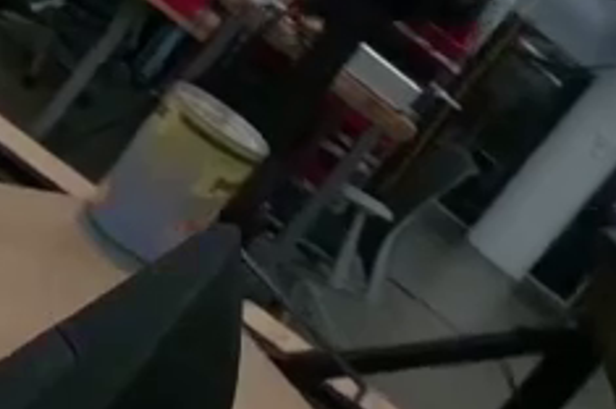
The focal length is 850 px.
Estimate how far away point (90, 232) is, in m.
0.48
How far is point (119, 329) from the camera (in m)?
0.07
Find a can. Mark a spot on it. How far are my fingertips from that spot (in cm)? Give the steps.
Where the fingertips would meet: pixel (430, 272), depth: about 11.0 cm
Can: pixel (174, 169), depth: about 47.2 cm
Forward = object depth - fingertip depth = 47.2 - 11.0 = 36.2 cm
Right of the fingertips: about -10.8 cm
Down from the fingertips: about 0.6 cm
Total distance = sqrt(forward^2 + right^2 + down^2) = sqrt(36.2^2 + (-10.8)^2 + 0.6^2) = 37.8 cm
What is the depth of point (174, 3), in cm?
326.3
